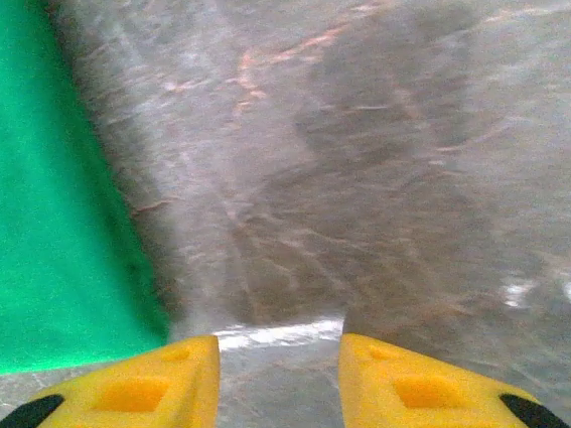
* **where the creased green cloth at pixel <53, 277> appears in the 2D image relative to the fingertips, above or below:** above
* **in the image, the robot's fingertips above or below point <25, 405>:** above
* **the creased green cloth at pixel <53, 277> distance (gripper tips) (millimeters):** 62
